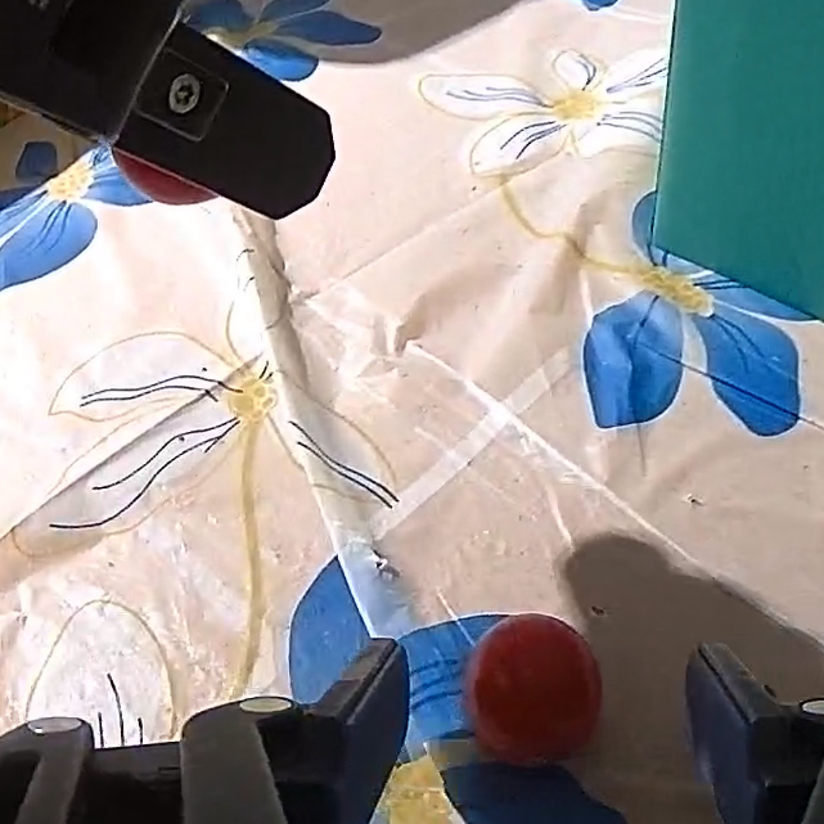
The red tomato at pixel (532,674) — depth? Don't use digits.
Answer:
Sixteen centimetres.
